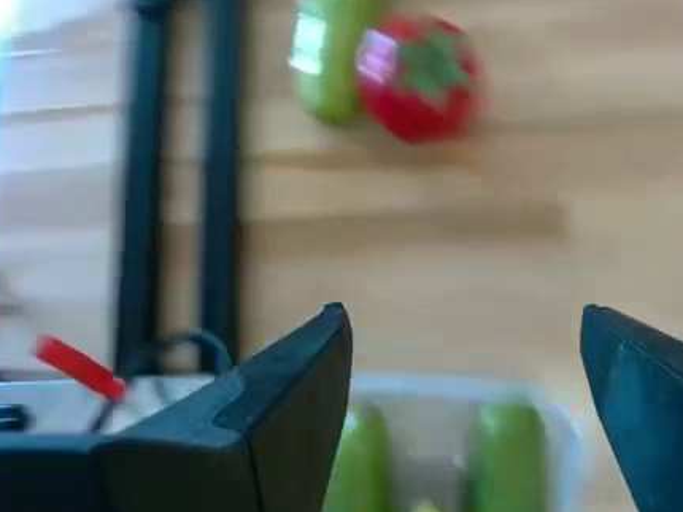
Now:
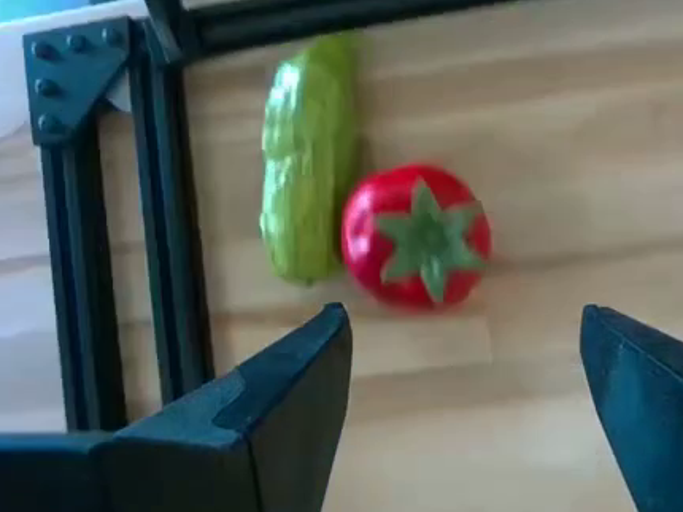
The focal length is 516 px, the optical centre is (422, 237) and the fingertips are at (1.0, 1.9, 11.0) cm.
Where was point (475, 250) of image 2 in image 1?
[467, 73]
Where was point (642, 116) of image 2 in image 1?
[614, 18]
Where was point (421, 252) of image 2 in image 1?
[430, 73]
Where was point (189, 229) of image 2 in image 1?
[237, 87]
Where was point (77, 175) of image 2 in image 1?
[158, 38]
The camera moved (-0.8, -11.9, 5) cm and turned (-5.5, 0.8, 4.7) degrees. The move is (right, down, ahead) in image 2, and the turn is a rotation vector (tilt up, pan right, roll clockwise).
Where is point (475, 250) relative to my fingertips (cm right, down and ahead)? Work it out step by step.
Same point in image 1: (467, 73)
Lens distortion: small
With the camera's turn undone = (467, 73) rotated by (5.5, -0.8, -4.7) degrees = (445, 14)
Parallax in y = 14 - 250 = -236 px
Pixels from centre = 14 - 237 = -223 px
Depth = (focal length * move down - pixels from centre * move ahead) / parallax = (516 * (-11.9) - (-223) * 5) / (-236) = (-6140.4 - (-1115)) / (-236) = -5025.4 / (-236) = 21.3 cm
Right of the camera = (x - centre x) * depth / focal length = (475 - 422) * 21.3 / 516 = 2.2 cm
Down from the camera = (y - centre y) * depth / focal length = (250 - 237) * 21.3 / 516 = 0.5 cm
From the fingertips = (right, down, depth) - fingertips = (2.2, 0.5, 21.3) - (1.0, 1.9, 11.0) = (1.2, -1.4, 10.3) cm
Would the fingertips close on that exact spot? no
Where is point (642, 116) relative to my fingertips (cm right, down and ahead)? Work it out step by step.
Same point in image 1: (614, 18)
Lens distortion: small
With the camera's turn undone = (614, 18) rotated by (5.5, -0.8, -4.7) degrees = (594, -58)
Parallax in y = -58 - 116 = -174 px
Pixels from centre = -58 - 237 = -295 px
Depth = (focal length * move down - pixels from centre * move ahead) / parallax = (516 * (-11.9) - (-295) * 5) / (-174) = (-6140.4 - (-1475)) / (-174) = -4665.4 / (-174) = 26.8 cm
Right of the camera = (x - centre x) * depth / focal length = (642 - 422) * 26.8 / 516 = 11.4 cm
Down from the camera = (y - centre y) * depth / focal length = (116 - 237) * 26.8 / 516 = -6.3 cm
From the fingertips = (right, down, depth) - fingertips = (11.4, -6.3, 26.8) - (1.0, 1.9, 11.0) = (10.4, -8.2, 15.8) cm
Would the fingertips close on that exact spot? no
